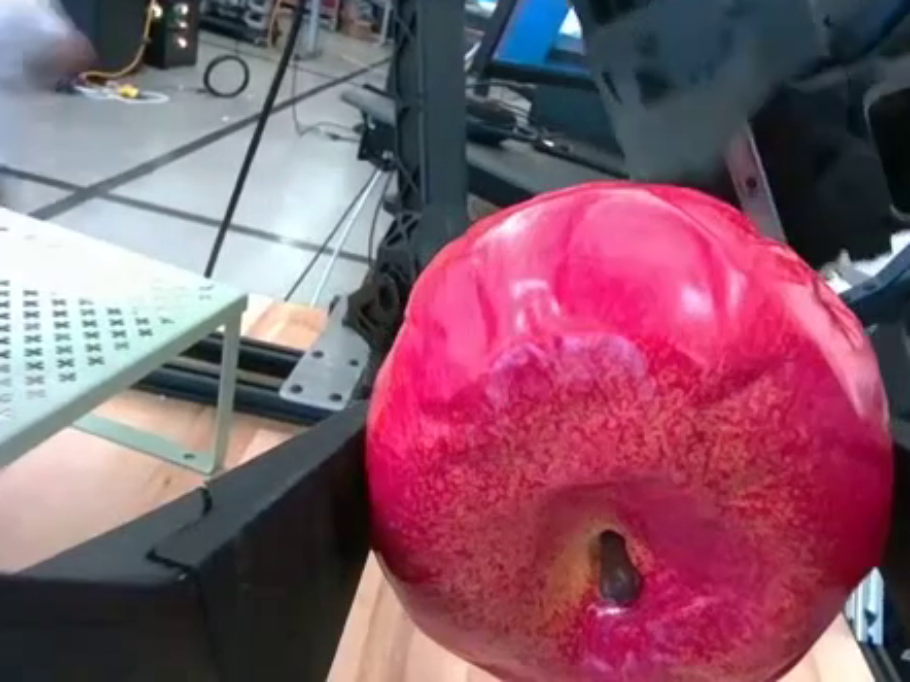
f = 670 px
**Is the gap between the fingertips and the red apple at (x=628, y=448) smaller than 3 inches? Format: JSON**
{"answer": true}

